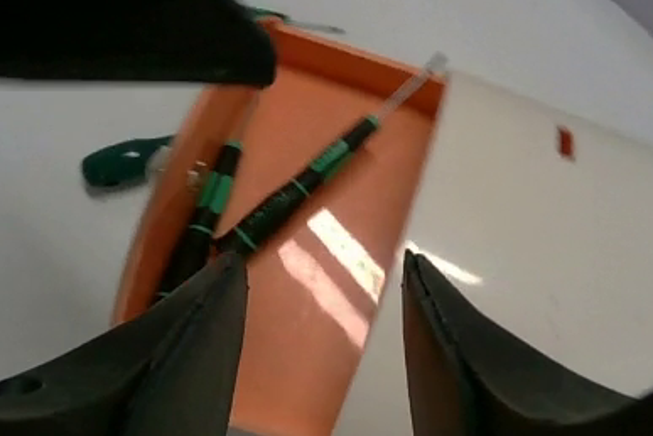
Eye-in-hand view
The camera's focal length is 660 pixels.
[request] Does the screwdriver seen at column 280, row 203 lie left or right of the jaws?
[reply] Left
[request] Forward gap along the tool axis between gripper tips and the screwdriver seen at column 280, row 203?
[reply] 11.2 cm
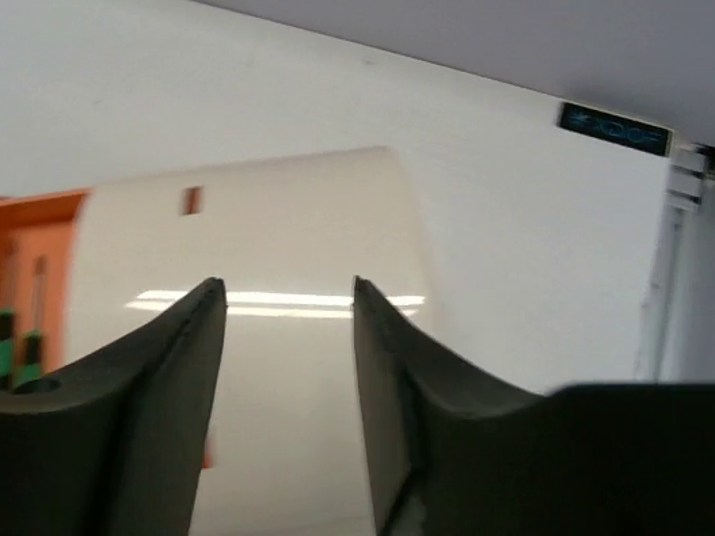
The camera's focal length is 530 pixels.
[request] Does the green screwdriver seen at column 31, row 356 lie left or right of the jaws?
[reply] Left
[request] Forward gap along the tool axis between gripper tips and the green screwdriver seen at column 31, row 356?
[reply] 5.1 cm
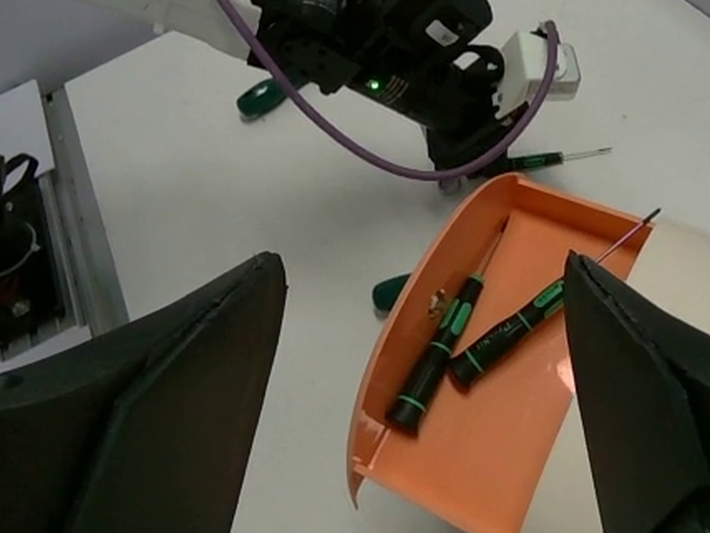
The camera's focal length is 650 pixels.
[request] Does the screwdriver seen at column 505, row 336 lie left or right of the jaws?
[reply] Right
[request] Forward gap along the tool axis between gripper tips and the screwdriver seen at column 505, row 336?
[reply] 8.4 cm
